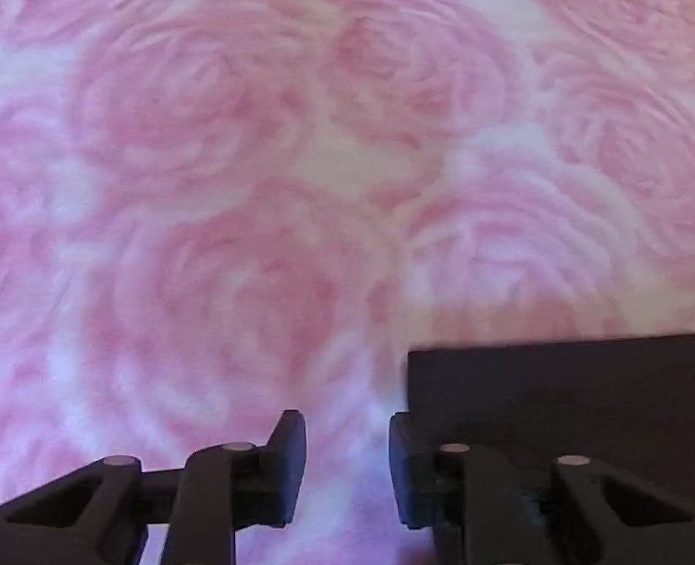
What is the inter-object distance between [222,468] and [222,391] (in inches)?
3.51

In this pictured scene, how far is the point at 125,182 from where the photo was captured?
0.647ft

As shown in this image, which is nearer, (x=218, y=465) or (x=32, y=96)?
(x=218, y=465)

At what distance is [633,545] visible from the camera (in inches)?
2.41

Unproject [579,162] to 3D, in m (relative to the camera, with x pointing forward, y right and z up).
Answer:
(0.239, 0.109, 0.058)

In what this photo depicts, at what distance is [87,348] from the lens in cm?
17.6

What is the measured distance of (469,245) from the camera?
215 mm

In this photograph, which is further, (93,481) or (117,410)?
(117,410)

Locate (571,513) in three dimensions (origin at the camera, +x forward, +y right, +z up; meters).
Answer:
(0.078, 0.037, -0.038)

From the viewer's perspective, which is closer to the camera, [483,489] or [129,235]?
[483,489]

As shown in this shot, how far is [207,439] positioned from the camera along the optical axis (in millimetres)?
173

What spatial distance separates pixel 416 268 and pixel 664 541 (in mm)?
154

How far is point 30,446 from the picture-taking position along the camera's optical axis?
0.158 m

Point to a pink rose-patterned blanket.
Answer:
[246, 175]

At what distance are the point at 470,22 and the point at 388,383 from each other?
0.203 m

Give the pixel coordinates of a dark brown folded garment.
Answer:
[691,431]

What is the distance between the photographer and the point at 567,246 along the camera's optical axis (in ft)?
0.719

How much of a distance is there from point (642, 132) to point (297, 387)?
0.220 meters

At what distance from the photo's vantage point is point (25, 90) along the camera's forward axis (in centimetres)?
20.3
